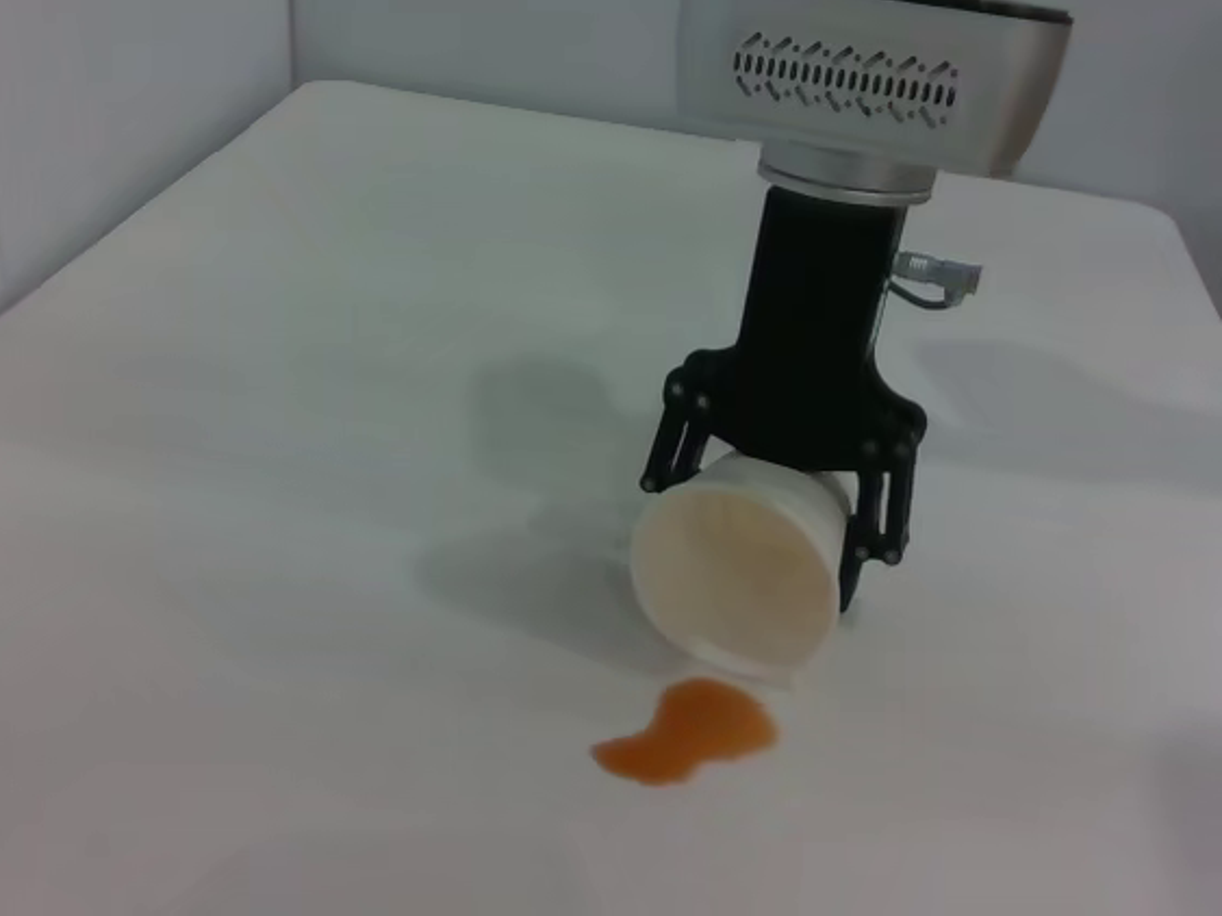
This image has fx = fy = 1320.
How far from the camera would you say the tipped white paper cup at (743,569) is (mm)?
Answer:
Roughly 433mm from the viewpoint.
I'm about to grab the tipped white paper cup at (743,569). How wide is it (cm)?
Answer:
Best guess: 7.0cm.
